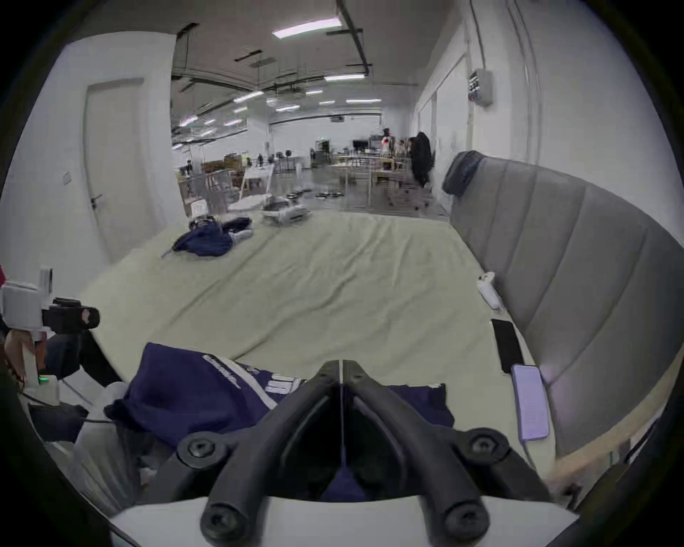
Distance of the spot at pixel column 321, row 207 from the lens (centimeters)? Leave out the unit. 298.9
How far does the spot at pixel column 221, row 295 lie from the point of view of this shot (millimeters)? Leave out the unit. 505
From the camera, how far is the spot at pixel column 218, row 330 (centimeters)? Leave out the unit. 40.1
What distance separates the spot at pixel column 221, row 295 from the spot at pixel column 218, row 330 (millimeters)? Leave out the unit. 136
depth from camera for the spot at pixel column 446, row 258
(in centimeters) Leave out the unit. 65.9
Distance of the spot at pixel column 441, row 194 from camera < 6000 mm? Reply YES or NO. YES
